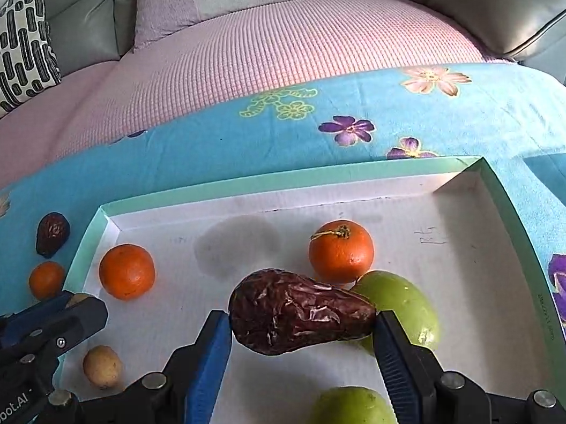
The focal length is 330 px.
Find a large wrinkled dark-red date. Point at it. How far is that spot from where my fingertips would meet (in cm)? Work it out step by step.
Where the fingertips would meet: pixel (301, 324), depth ≈ 12.9 cm
Large wrinkled dark-red date: pixel (278, 311), depth ≈ 11.2 cm
Ahead = object depth − fingertip depth = 11.2 − 12.9 = -1.7 cm
Right of the fingertips ≈ -0.8 cm
Down from the fingertips ≈ -0.9 cm
Total distance = √(ahead² + right² + down²) = √((-1.7)² + (-0.8)² + (-0.9)²) = 2.1 cm
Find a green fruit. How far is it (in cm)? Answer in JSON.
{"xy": [352, 422], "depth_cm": 11.1}
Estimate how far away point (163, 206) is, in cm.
22.8
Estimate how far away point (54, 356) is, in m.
0.11
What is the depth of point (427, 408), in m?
0.07
